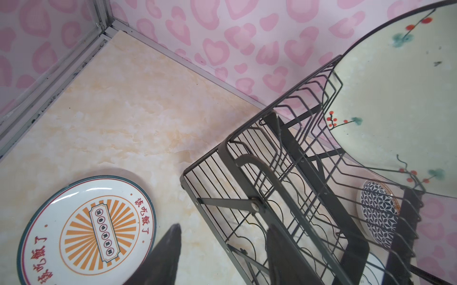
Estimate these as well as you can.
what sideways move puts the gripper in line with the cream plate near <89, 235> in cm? 22.0 centimetres to the left.
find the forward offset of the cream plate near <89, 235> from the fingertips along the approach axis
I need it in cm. 10.7 centimetres.
